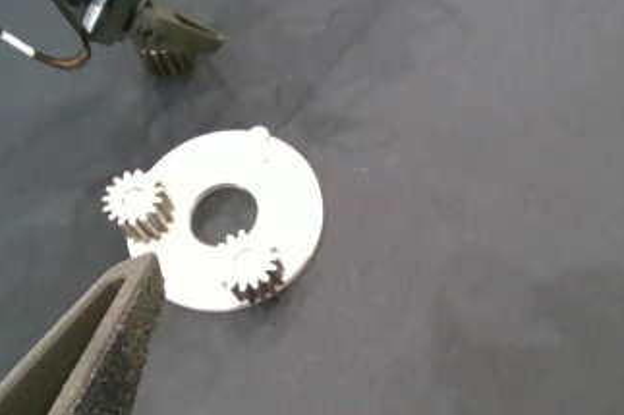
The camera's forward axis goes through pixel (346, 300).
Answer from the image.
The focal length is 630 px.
How is the gear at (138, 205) positioned relative to the camera? Give its x, y, z in centimeters, where the axes are x right, y up, z forward.
(-14.0, 6.3, 41.9)
where is the white disc relative to the camera? answer as x, y, z in centimeters, using x right, y up, z forward.
(-7.1, 9.9, 44.5)
